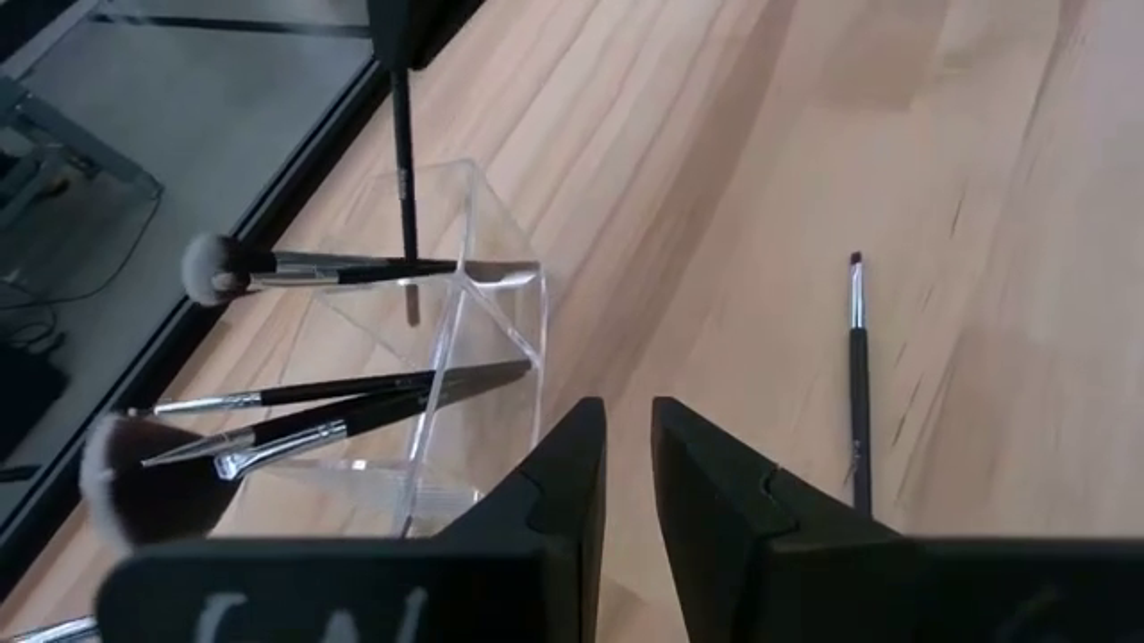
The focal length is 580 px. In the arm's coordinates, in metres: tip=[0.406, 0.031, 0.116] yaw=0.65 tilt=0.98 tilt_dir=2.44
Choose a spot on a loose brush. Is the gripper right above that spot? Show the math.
Loose brush: at (858, 383)
Going straight down, the gripper lands at: (712, 563)
Gap right in the image: about 0.061 m
Gap up in the image: about 0.058 m
Image right, in the arm's axes = (cos(yaw), sin(yaw)) = (cos(0.65), sin(0.65)) = (0.796, 0.605)
Image up, in the arm's axes = (-sin(yaw), cos(yaw)) = (-0.605, 0.796)
Move = gap right * image right + gap up * image up = 0.061 * (0.796, 0.605) + 0.058 * (-0.605, 0.796) = (0.013, 0.083) m
Goal = tip + move = (0.406, 0.031) + (0.013, 0.083) = (0.419, 0.114) m
Distance to move = sqrt(0.013^2 + 0.083^2) = 0.084 m
Lined up (within 0.02 m)? 0.084 >= 0.02, so no
